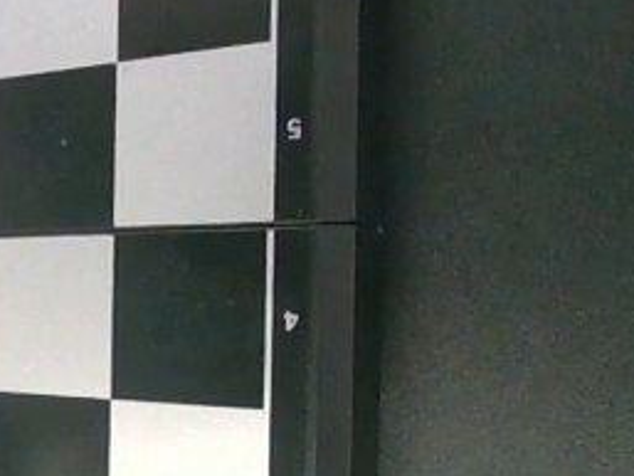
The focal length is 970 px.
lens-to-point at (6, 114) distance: 193 mm
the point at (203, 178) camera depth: 176 mm
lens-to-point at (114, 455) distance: 178 mm
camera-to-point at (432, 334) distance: 175 mm
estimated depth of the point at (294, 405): 167 mm
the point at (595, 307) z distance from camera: 167 mm
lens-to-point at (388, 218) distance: 179 mm
